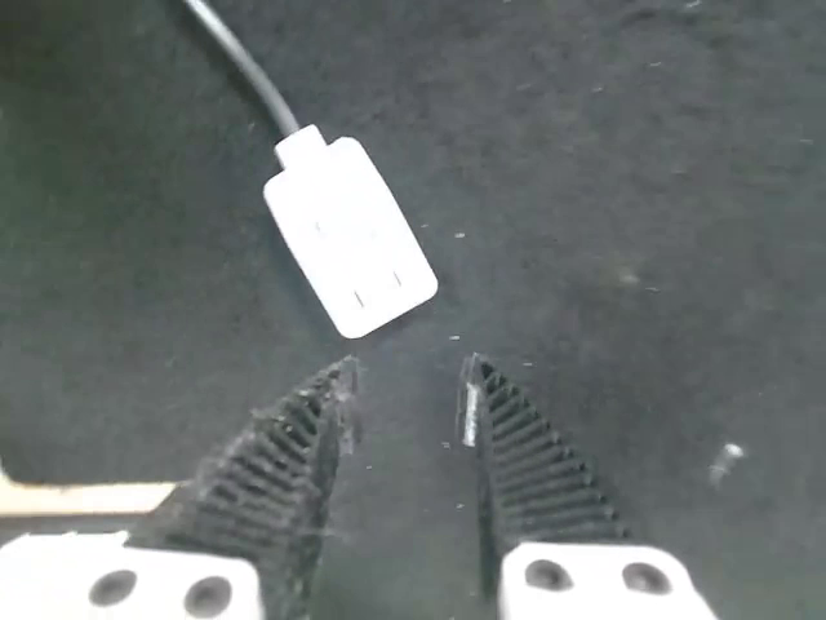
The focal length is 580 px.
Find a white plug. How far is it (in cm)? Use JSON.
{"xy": [349, 235], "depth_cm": 16.7}
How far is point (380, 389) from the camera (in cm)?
18.9
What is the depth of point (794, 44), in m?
0.184
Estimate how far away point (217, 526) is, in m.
0.087
